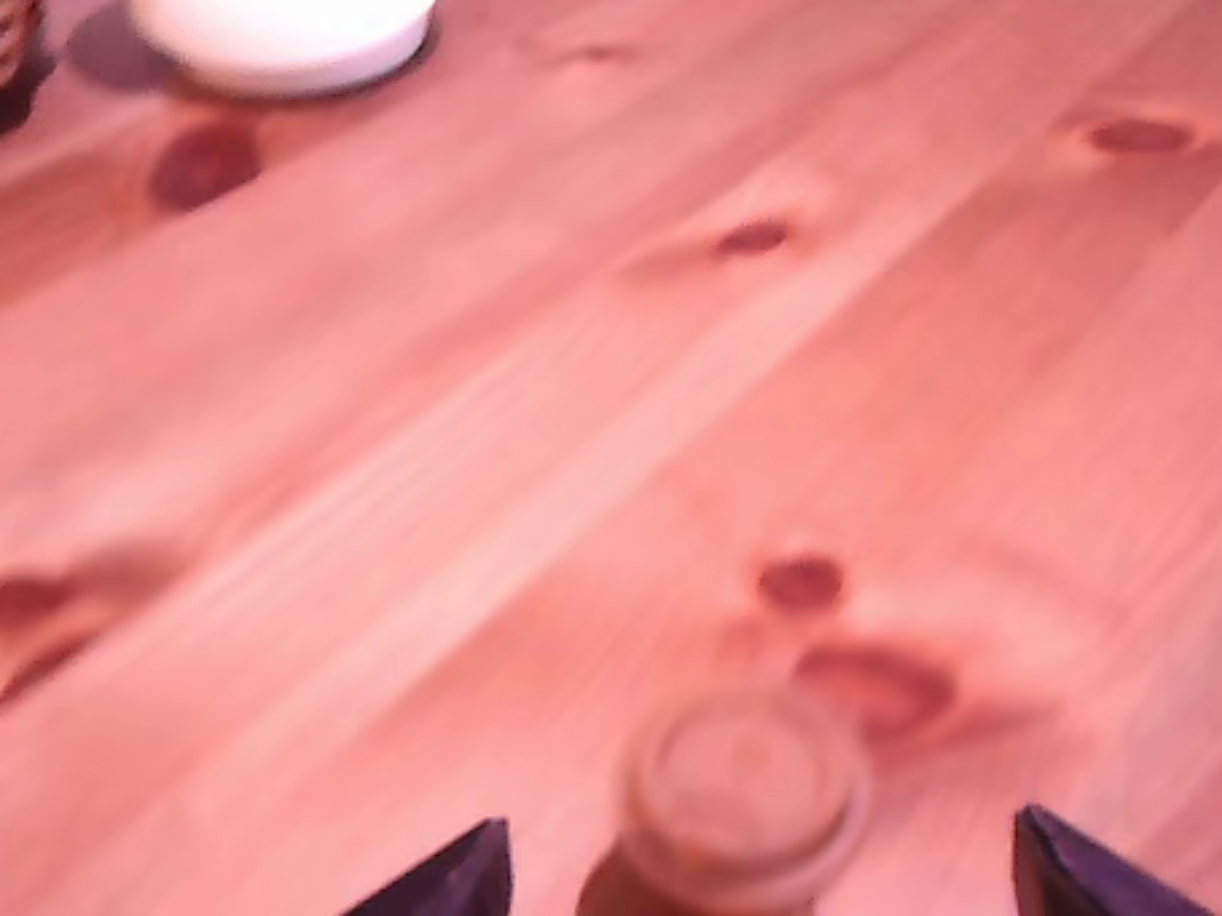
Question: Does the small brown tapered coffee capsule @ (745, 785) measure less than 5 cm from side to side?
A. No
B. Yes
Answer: B. Yes

